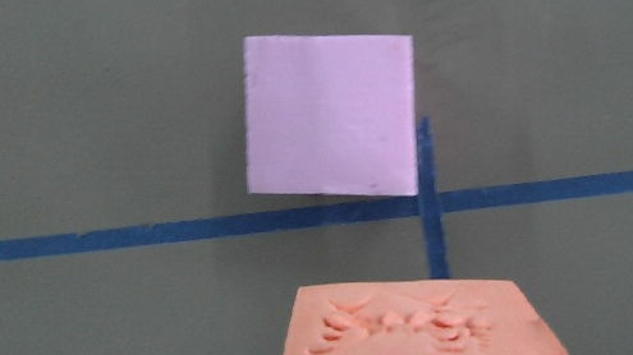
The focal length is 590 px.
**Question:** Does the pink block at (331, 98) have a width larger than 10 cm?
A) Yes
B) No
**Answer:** B)

